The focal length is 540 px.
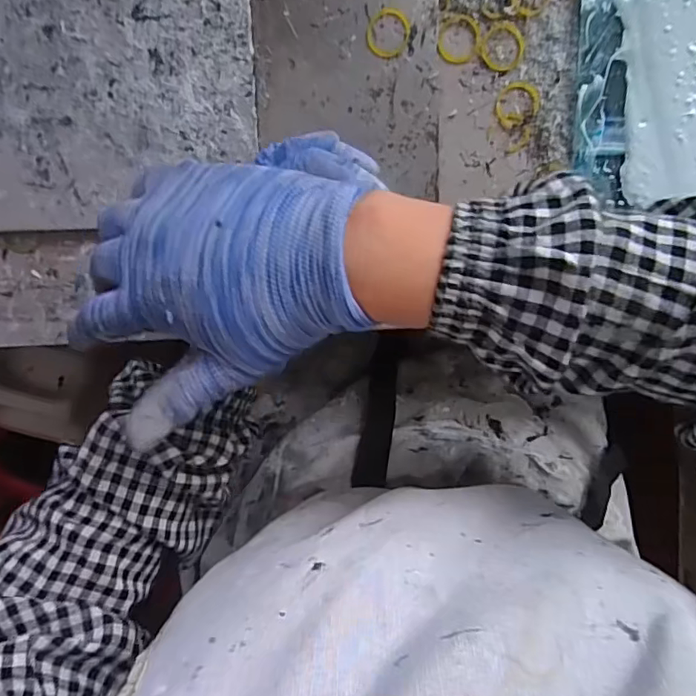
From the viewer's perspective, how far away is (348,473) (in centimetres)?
40.1

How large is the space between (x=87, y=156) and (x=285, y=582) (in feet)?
0.981

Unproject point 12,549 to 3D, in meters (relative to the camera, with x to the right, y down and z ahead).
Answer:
(-0.185, 0.111, 0.297)

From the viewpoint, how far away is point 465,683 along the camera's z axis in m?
0.171

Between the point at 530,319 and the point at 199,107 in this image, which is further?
the point at 199,107

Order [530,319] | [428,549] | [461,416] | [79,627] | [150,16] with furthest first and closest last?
[461,416], [150,16], [79,627], [428,549], [530,319]

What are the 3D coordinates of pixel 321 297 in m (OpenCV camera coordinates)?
(-0.011, -0.021, 0.230)

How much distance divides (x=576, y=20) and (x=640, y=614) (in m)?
0.359

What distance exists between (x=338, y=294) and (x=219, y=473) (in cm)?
16.6

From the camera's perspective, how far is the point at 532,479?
397 millimetres

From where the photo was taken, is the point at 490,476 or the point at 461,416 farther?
the point at 461,416

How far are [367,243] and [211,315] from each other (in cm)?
7.5

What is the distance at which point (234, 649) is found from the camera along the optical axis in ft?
0.660

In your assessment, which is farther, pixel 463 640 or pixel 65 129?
pixel 65 129

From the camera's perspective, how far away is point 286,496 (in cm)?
41.1

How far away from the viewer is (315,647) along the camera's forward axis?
19.5 centimetres

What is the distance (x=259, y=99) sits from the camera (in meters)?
0.359

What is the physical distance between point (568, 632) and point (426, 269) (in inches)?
5.65

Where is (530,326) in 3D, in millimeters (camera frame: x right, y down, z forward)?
(75, -9, 219)

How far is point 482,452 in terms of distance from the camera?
1.299 ft

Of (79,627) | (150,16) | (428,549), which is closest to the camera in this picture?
(428,549)

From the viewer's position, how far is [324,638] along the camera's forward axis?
0.650ft

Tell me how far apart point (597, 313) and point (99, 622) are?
0.292 m
